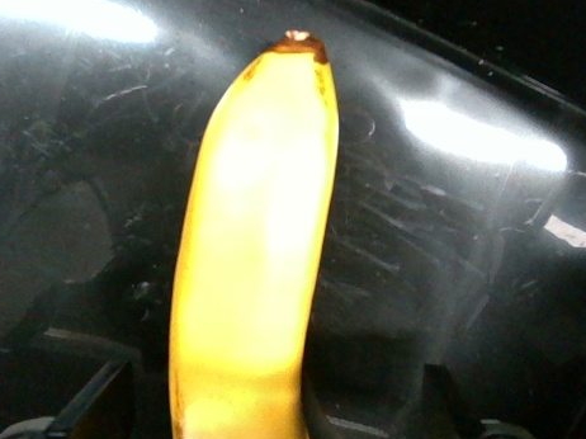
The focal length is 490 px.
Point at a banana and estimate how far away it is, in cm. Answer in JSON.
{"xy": [255, 264], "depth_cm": 11.5}
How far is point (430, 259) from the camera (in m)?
0.155
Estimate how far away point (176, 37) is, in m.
0.143
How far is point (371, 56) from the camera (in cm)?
14.5
